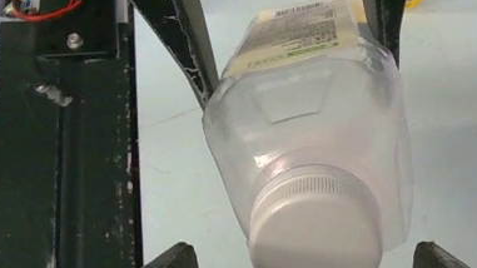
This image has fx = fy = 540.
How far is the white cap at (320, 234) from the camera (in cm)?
15.1
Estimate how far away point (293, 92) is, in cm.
18.6
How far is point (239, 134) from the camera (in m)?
0.18
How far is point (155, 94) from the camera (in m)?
0.49
